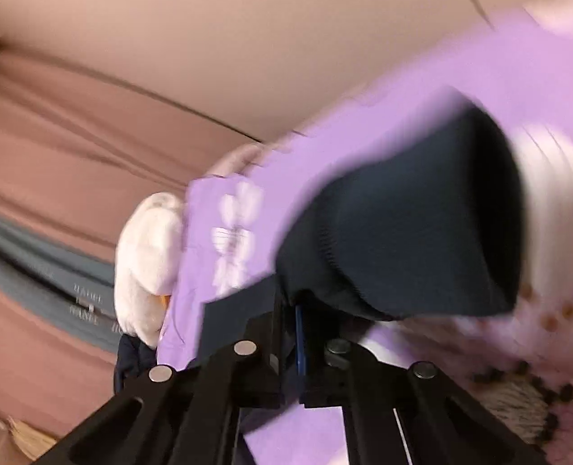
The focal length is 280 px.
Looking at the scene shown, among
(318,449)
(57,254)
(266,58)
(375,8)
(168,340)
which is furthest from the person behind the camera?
(57,254)

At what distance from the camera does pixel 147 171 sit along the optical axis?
4.070ft

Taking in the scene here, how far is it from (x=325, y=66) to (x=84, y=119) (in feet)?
3.973

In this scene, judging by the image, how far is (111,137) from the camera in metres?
1.138

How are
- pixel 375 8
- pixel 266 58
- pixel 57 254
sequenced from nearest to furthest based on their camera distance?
pixel 375 8, pixel 266 58, pixel 57 254

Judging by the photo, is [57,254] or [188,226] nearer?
[188,226]

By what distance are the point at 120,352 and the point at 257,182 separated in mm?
620

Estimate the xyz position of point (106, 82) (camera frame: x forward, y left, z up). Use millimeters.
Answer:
(1086, 962, 783)

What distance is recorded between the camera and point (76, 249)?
1103 millimetres

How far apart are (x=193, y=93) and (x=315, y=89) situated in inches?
24.00

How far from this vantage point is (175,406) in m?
0.063

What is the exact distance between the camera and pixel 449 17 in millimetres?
361

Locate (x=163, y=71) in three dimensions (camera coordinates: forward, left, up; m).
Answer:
(0.982, 0.543, 0.699)

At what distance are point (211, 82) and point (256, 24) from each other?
1.431 feet

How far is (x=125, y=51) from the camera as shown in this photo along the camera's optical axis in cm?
86.5

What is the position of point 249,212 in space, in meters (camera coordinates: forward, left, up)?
(0.457, 0.061, 0.033)

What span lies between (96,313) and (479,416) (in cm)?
156.7

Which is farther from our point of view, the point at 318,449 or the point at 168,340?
the point at 168,340

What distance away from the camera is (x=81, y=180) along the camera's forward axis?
1.097 meters

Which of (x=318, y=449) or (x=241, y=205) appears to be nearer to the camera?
(x=318, y=449)

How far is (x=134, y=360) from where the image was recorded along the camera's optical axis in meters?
0.612

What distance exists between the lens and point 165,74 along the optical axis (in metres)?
1.008

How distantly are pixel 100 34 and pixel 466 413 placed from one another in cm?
141.2
